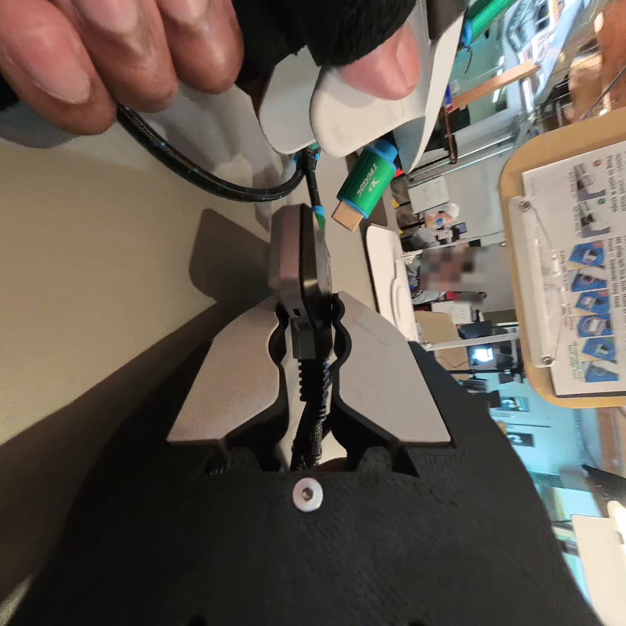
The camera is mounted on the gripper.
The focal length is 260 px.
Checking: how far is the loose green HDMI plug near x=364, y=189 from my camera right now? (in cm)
Looks like 12.8 cm.
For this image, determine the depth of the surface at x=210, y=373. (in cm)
8.1 cm or so.
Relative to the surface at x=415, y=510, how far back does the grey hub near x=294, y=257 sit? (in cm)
The gap is 4.9 cm.
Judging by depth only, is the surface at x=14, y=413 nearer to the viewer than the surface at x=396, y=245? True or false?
True.
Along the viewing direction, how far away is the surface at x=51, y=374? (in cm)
7.4 cm.
